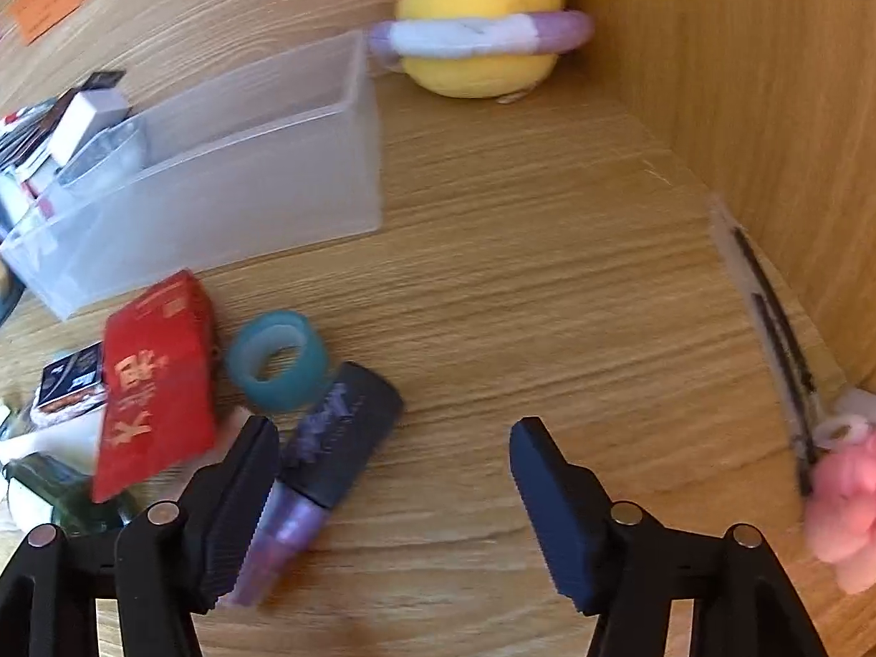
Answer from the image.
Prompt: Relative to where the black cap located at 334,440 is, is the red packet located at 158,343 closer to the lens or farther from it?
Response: Farther

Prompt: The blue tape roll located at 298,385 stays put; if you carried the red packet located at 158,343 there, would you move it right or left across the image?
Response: Right

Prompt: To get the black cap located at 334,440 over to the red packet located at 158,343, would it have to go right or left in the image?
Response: Left

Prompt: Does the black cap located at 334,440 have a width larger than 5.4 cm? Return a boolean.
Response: False

